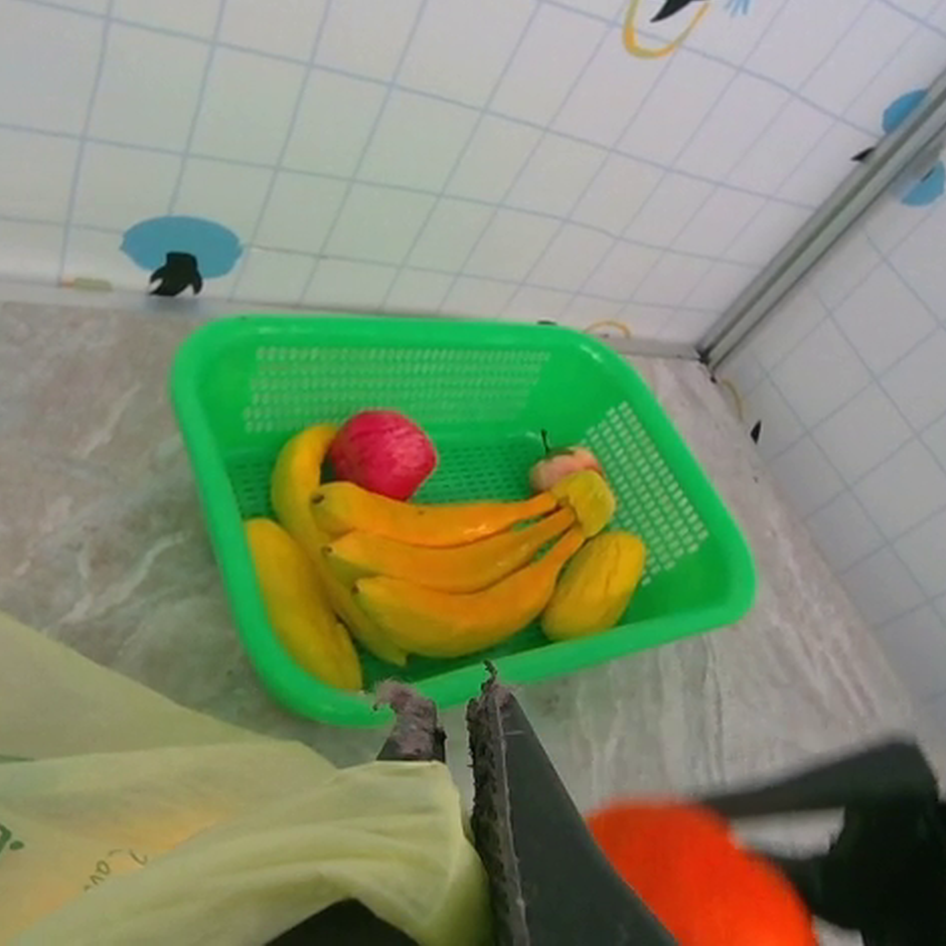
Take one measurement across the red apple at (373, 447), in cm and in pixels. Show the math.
True size ≈ 6.9 cm
Opposite edges: (337, 435), (434, 469)
Apparent size = √((434 - 337)² + (469 - 435)²) = 103 px
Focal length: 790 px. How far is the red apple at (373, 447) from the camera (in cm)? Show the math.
Depth = focal length · true size / apparent size = 790 · 6.9 / 103 = 52.9 cm
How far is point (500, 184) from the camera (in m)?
0.662
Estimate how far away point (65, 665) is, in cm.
33.0
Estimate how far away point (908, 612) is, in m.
0.783
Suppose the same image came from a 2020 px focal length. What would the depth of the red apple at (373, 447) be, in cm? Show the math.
Depth = focal length · true size / apparent size = 2020 · 6.9 / 103 = 135.3 cm
